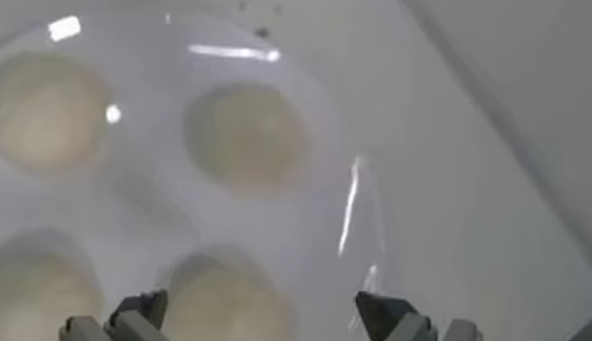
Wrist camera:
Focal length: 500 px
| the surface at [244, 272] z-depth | 31.4 centimeters |
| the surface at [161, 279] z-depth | 29.6 centimeters |
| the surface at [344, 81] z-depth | 36.9 centimeters |
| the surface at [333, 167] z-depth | 35.3 centimeters |
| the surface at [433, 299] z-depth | 35.2 centimeters |
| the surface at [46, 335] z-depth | 26.6 centimeters |
